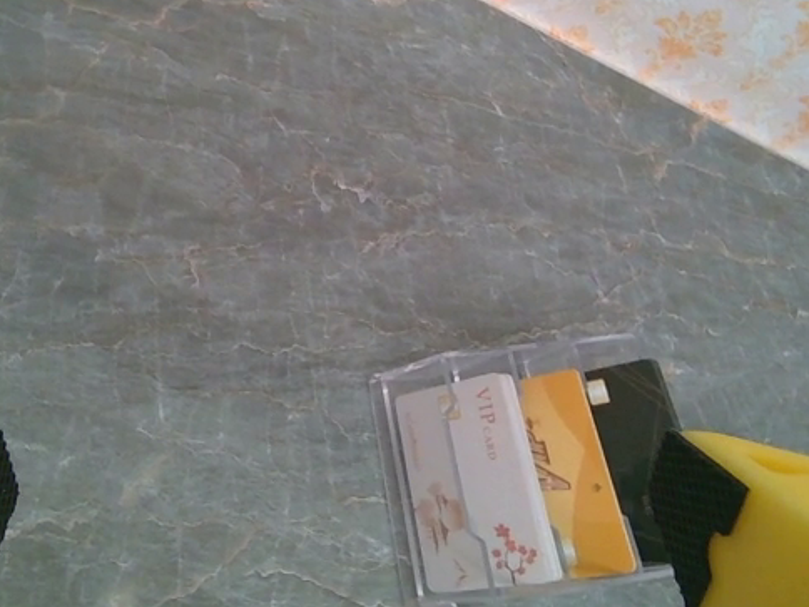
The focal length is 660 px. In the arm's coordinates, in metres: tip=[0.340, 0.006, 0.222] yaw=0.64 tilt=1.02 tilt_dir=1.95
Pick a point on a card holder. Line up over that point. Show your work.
Card holder: pixel (477, 542)
Spot straight below the gripper: (143, 543)
Gap right in the picture: about 0.137 m
Gap up in the picture: about 0.000 m
Picture right, in the arm's axes = (cos(yaw), sin(yaw)) = (cos(0.64), sin(0.64)) = (0.802, 0.597)
Picture up, in the arm's axes = (-sin(yaw), cos(yaw)) = (-0.597, 0.802)
Move = gap right * picture right + gap up * picture up = 0.137 * (0.802, 0.597) + 0.000 * (-0.597, 0.802) = (0.110, 0.082) m
Target = tip + move = (0.340, 0.006) + (0.110, 0.082) = (0.450, 0.088) m
Length of the move = sqrt(0.110^2 + 0.082^2) = 0.137 m
Already lined up (within 0.02 m)? 0.137 >= 0.02, so no
